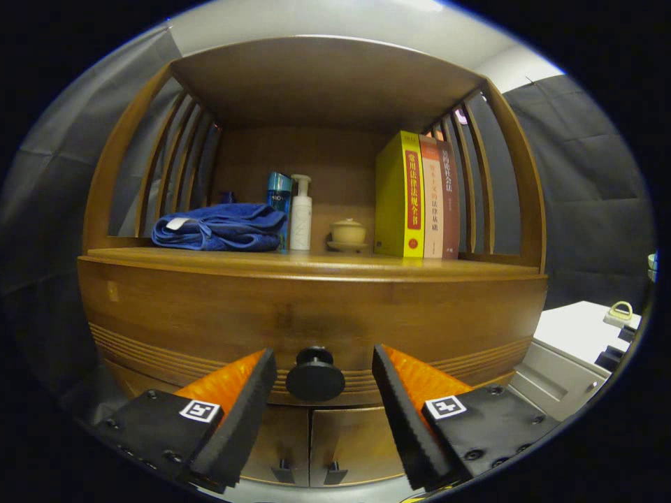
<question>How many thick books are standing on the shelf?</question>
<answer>There are three books standing on the shelf.</answer>
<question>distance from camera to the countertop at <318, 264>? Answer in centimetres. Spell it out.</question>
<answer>eighteen centimetres</answer>
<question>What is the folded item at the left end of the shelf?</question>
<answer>It is a blue towel.</answer>
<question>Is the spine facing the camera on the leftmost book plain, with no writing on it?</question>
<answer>No, there is writing on that spine.</answer>
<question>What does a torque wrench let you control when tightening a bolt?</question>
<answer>It lets you control how much turning force is applied to the bolt.</answer>
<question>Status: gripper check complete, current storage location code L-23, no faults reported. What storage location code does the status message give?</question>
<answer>L-23</answer>
